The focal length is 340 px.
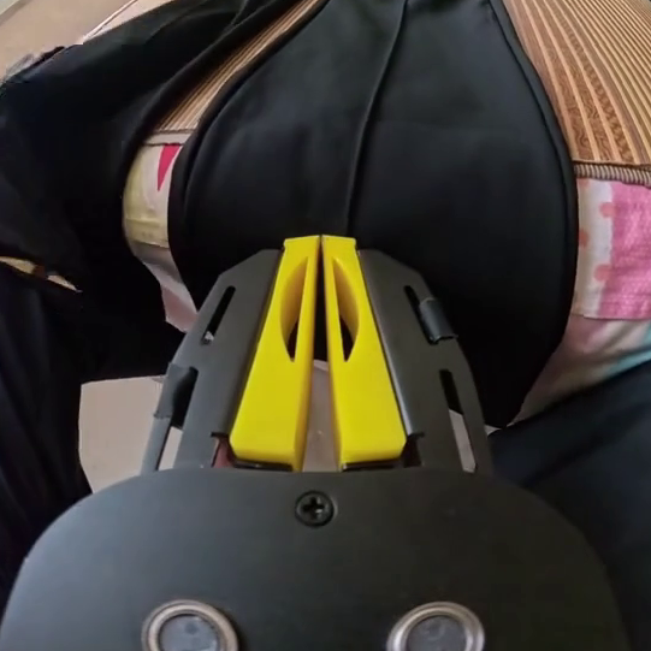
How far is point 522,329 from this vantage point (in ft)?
0.49

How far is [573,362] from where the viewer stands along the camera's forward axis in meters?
0.16

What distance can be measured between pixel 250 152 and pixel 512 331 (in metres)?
0.17

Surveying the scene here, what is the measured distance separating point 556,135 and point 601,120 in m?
0.05

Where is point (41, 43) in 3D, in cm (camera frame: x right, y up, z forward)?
(-114.1, 102.1, 70.5)

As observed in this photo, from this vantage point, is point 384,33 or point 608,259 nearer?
point 608,259

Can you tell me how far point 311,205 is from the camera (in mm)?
168

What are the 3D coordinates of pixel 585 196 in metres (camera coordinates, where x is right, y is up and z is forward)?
(0.132, 0.057, 0.132)

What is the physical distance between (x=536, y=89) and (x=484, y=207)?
0.10 m

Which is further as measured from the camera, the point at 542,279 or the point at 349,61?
the point at 349,61

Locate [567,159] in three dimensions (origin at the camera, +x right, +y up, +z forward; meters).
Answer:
(0.124, 0.076, 0.130)

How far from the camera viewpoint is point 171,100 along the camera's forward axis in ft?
0.75

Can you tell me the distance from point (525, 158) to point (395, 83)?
100 mm

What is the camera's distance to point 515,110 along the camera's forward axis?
147 millimetres

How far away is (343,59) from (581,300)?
224mm

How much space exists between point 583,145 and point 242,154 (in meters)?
0.20

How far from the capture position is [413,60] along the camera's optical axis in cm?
18.5

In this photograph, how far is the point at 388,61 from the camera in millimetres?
188

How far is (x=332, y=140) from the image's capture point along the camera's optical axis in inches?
6.56

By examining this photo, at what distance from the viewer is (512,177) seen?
0.456 feet

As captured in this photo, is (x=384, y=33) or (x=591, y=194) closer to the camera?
(x=591, y=194)
